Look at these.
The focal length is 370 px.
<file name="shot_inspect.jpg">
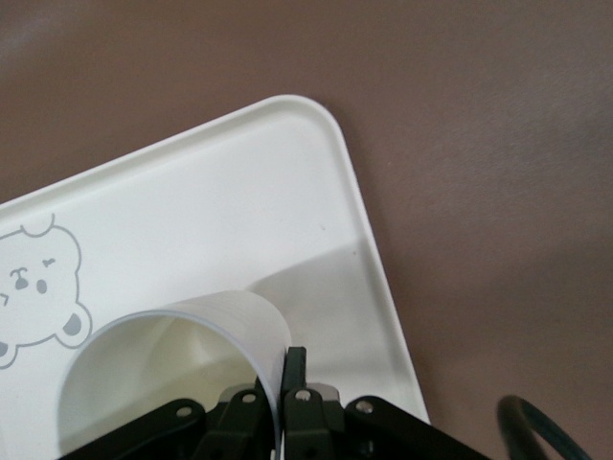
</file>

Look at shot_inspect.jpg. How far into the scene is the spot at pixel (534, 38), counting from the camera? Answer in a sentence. The spot at pixel (534, 38) sits 18.7 cm from the camera.
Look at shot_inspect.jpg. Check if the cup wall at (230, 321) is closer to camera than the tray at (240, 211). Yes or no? Yes
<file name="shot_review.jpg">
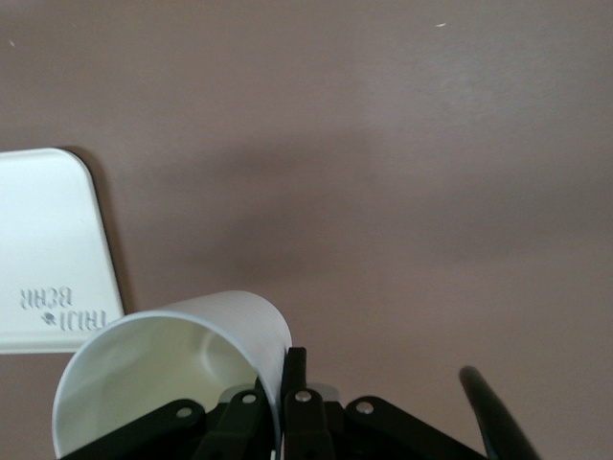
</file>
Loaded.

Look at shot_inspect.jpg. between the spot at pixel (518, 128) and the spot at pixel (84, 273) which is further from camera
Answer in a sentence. Seen from the camera, of the spot at pixel (518, 128) and the spot at pixel (84, 273) the further one is the spot at pixel (84, 273).
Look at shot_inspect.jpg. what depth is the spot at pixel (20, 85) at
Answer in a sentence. The camera sees the spot at pixel (20, 85) at a depth of 25.1 cm.
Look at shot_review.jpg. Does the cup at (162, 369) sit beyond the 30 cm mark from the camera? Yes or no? No
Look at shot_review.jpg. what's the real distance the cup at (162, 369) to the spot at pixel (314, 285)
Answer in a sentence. As the crow flies, the cup at (162, 369) to the spot at pixel (314, 285) is 20.8 cm.
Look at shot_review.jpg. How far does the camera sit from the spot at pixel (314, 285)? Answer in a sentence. The spot at pixel (314, 285) lies at roughly 36.9 cm from the camera.
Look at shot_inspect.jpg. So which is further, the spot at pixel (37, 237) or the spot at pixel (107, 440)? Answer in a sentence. Seen from the camera, of the spot at pixel (37, 237) and the spot at pixel (107, 440) the further one is the spot at pixel (37, 237).
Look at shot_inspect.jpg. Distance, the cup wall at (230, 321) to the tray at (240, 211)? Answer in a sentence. A string stretched from the cup wall at (230, 321) to the tray at (240, 211) would measure 9.3 cm.
